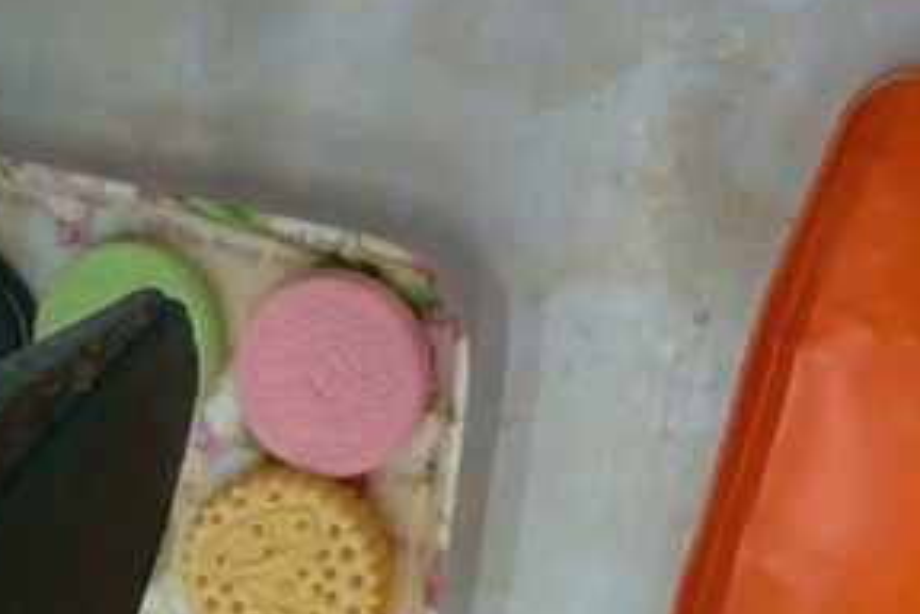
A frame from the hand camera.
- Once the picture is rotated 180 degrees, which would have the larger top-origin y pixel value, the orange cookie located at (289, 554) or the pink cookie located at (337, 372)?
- the pink cookie
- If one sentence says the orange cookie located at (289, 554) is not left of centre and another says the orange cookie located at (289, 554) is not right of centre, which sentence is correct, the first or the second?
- the second
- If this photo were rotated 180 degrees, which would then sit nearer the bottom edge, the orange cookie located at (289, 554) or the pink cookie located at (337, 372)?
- the pink cookie
